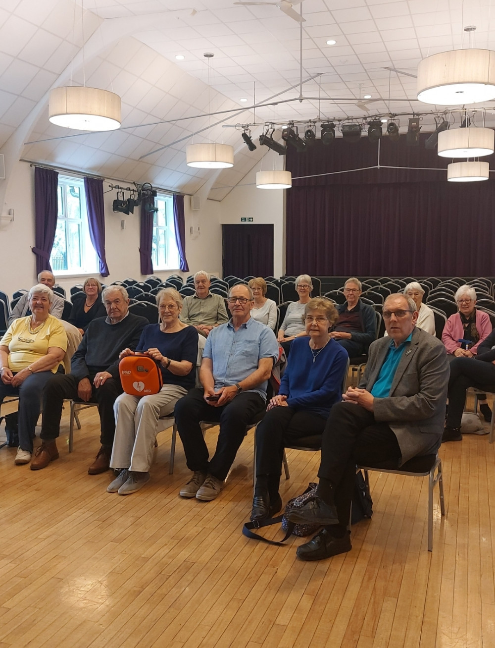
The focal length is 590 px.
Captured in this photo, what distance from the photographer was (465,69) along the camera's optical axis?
14.5 feet

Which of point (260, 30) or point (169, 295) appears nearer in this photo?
point (169, 295)

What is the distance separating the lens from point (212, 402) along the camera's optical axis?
371 centimetres

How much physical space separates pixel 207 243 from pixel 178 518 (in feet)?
46.2

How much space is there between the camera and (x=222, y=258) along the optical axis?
58.9ft

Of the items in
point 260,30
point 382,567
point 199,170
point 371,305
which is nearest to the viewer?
point 382,567

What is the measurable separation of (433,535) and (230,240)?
1516 centimetres

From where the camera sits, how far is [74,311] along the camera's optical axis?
6199 mm

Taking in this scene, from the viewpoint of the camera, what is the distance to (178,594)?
8.60 feet

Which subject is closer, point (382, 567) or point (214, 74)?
point (382, 567)

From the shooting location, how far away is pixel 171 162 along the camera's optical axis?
13.8m

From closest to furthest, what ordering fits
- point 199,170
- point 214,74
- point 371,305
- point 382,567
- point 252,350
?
1. point 382,567
2. point 252,350
3. point 371,305
4. point 214,74
5. point 199,170

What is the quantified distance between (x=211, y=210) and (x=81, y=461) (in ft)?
44.4

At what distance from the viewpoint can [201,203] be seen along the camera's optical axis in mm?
16234

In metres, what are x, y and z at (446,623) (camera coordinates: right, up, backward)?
(0.81, -1.22, -2.39)

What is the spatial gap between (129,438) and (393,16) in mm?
7001

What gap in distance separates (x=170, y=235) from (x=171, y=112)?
448 cm

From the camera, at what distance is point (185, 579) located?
9.00 ft

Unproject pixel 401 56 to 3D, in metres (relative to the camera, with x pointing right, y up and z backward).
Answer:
(2.52, 4.39, -9.65)

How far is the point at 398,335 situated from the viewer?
10.2 feet

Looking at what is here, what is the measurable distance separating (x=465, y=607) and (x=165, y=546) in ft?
4.79

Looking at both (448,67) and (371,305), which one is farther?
(371,305)

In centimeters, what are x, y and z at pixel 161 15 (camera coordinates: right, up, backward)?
(-116, 417, -793)
